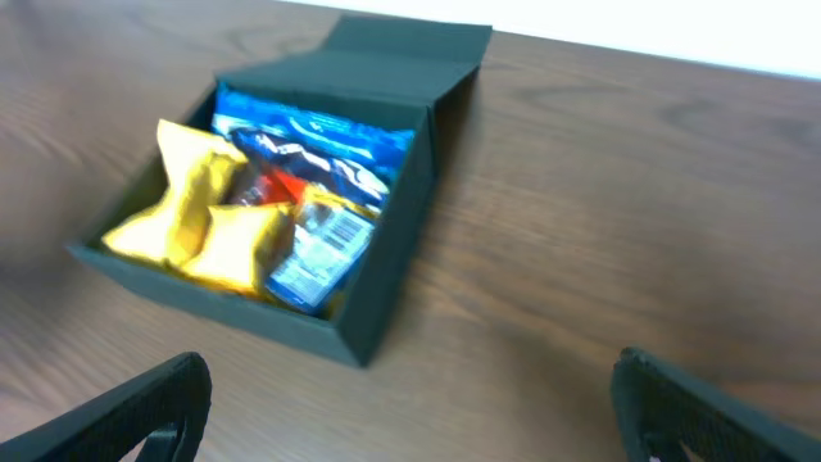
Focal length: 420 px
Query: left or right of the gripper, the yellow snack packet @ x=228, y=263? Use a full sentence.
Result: From the hand's current position, the yellow snack packet @ x=228, y=263 is to the left.
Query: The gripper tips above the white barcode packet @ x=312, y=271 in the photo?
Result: No.
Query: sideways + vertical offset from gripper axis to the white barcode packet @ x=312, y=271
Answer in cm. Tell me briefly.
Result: Move 6cm left and 6cm down.
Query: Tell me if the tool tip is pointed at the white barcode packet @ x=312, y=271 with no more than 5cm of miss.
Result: No
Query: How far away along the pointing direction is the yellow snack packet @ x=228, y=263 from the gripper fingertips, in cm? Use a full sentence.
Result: Looking down the gripper's axis, the fingertips are behind the yellow snack packet @ x=228, y=263 by 15cm.
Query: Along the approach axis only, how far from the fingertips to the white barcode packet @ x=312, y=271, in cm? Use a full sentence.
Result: In the gripper's forward direction, the gap from the tips to the white barcode packet @ x=312, y=271 measures 15cm.
